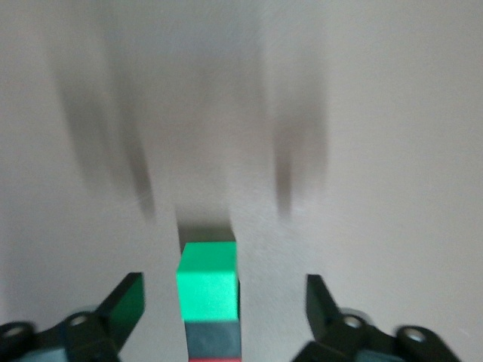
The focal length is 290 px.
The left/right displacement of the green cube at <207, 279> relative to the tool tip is 1.0 centimetres left.
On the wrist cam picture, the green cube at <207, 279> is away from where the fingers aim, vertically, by 0.9 centimetres up.
